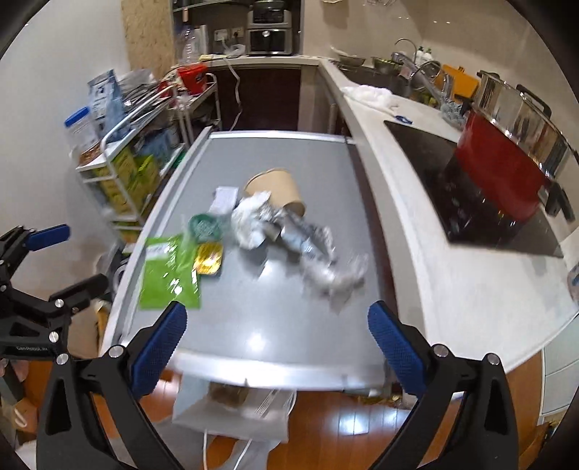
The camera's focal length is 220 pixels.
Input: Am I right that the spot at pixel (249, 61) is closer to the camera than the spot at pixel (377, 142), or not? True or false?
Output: False.
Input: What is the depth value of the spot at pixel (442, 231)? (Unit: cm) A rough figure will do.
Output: 20
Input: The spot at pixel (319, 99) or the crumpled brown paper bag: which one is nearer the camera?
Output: Can't see any crumpled brown paper bag.
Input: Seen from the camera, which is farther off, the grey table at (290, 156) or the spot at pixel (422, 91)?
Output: spot at pixel (422, 91)
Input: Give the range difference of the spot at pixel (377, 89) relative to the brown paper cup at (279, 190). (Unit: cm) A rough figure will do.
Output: 12
